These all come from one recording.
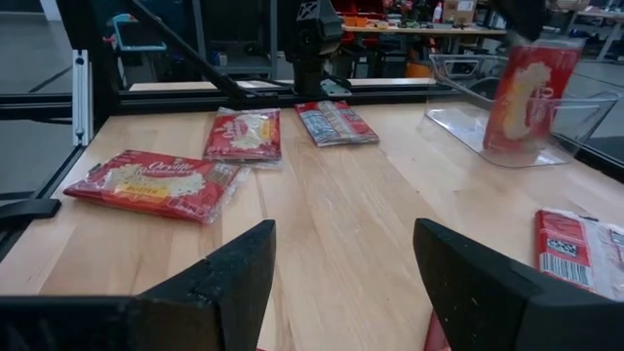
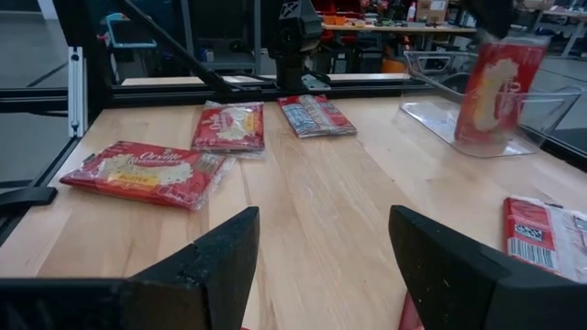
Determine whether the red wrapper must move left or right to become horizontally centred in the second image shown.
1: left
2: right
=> 2: right
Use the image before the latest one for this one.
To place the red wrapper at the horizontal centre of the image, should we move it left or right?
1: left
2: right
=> 2: right
